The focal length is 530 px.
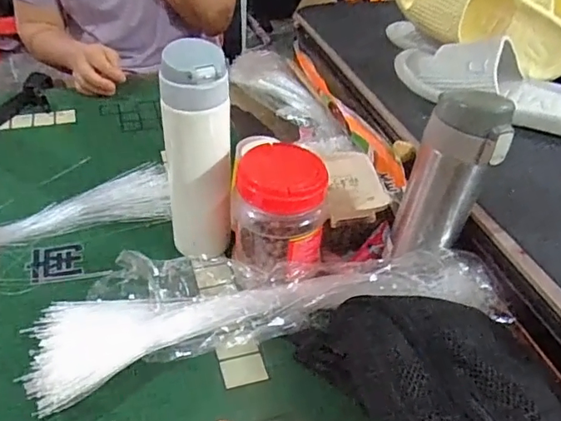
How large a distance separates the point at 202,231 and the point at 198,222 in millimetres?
11

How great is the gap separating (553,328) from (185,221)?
14.10 inches

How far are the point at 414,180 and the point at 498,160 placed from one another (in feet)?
0.245

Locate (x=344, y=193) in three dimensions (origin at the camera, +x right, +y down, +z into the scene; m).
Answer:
(0.072, -0.019, 0.606)

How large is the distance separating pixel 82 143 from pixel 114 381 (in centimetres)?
43.4

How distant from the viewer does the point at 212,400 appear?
1.516 ft

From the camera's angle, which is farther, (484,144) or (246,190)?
(246,190)

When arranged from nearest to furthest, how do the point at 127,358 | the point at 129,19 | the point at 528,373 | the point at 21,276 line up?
the point at 528,373 < the point at 127,358 < the point at 21,276 < the point at 129,19

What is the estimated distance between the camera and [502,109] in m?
0.440

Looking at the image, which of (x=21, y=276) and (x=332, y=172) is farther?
(x=332, y=172)

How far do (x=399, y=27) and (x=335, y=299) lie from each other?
533 millimetres

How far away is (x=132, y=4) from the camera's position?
3.378ft

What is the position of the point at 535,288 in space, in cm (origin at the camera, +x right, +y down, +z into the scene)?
(21.4, 6.5, 44.9)

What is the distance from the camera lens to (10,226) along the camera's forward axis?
61.8 centimetres

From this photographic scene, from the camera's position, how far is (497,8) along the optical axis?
0.701m

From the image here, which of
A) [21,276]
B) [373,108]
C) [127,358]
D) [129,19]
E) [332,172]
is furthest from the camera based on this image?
[129,19]

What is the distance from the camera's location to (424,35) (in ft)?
2.505

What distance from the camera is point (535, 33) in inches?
27.74

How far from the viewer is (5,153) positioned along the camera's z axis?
738mm

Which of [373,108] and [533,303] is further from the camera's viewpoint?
[373,108]

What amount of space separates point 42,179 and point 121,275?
0.766 ft

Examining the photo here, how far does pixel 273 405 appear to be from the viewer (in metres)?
0.460

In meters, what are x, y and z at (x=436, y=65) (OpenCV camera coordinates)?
(0.202, -0.188, 0.693)
